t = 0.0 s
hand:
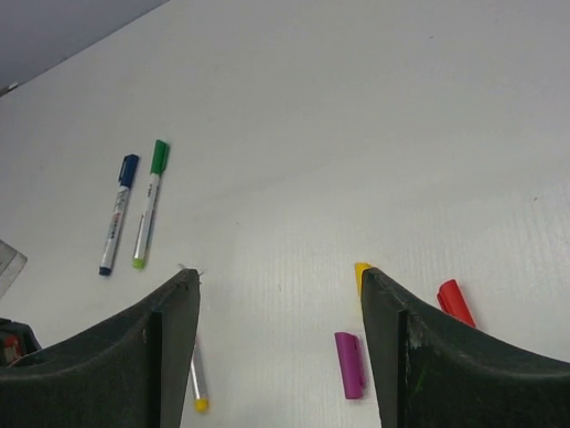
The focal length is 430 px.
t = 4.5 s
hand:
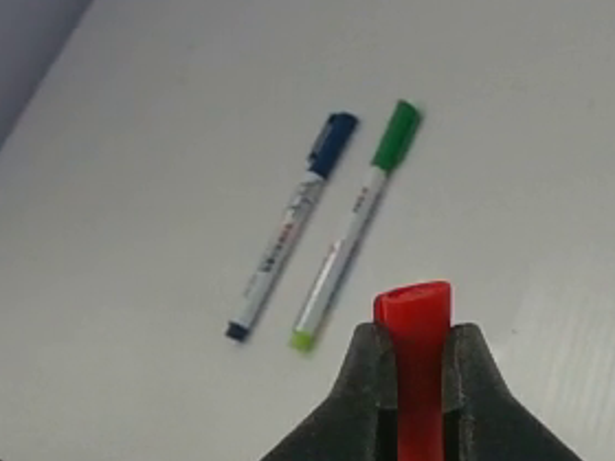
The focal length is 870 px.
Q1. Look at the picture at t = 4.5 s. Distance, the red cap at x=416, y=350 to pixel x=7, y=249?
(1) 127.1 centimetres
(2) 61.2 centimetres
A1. 2

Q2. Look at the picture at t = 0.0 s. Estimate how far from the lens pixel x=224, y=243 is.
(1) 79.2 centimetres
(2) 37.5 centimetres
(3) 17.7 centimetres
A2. 2

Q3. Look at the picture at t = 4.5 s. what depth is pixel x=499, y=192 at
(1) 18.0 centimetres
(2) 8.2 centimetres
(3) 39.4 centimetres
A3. 3

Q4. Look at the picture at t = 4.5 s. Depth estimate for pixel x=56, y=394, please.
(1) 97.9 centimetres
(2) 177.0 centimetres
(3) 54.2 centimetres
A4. 3

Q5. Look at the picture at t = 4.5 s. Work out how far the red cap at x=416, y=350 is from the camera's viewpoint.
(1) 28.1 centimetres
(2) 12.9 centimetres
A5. 2

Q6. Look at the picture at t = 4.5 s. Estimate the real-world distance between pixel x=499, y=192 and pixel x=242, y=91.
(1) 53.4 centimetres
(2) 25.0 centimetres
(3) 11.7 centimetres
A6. 2

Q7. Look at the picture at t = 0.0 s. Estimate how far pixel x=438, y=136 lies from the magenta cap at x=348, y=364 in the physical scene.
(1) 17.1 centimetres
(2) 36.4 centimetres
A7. 1

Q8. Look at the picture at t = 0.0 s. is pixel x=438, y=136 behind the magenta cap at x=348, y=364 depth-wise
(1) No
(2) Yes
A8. 2

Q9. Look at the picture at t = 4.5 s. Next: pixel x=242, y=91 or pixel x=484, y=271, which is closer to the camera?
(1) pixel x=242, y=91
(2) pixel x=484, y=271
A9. 2

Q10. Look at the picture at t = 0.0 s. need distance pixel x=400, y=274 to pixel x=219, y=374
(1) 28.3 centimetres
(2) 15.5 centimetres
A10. 2

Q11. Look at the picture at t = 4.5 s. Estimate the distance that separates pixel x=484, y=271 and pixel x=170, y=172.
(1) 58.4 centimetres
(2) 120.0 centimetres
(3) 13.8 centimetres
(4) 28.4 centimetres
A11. 4

